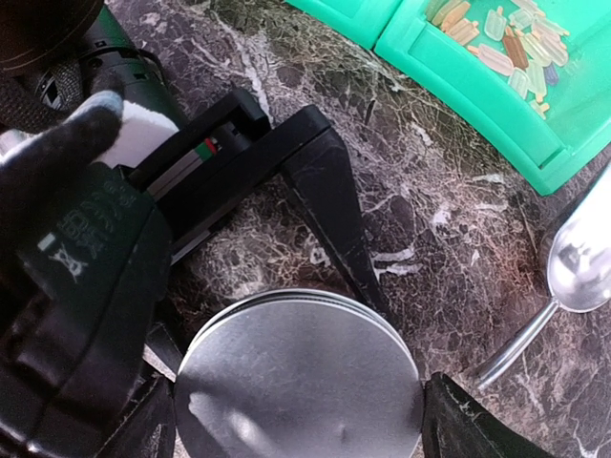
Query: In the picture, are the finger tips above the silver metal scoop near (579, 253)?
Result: no
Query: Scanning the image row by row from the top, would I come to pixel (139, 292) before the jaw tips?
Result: yes
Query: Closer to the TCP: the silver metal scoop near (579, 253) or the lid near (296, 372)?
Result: the lid
